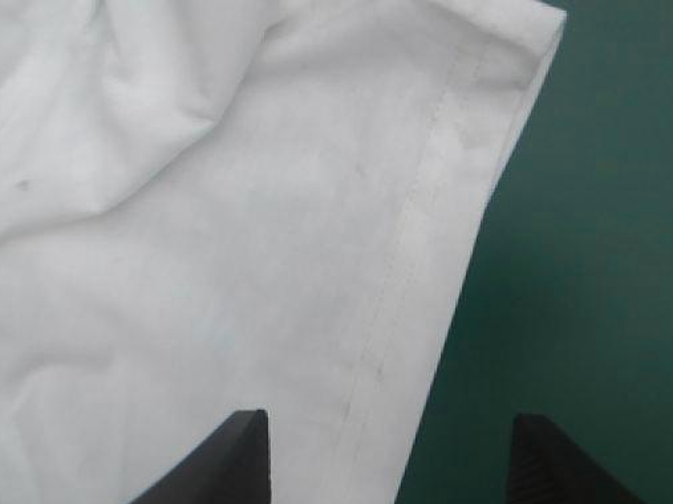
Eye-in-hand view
1. Which side of the fingers is the hem seen at (412, 264) on, and how far over? Use centimeters.
0.7 cm right.
2. Is the hem seen at (412, 264) higher or lower than the gripper's aim point in the wrist camera, and by what distance? Use centimeters.
1.4 cm up.
3. remaining gripper advance to the hem seen at (412, 264)? Use centimeters.
About 7.4 cm.
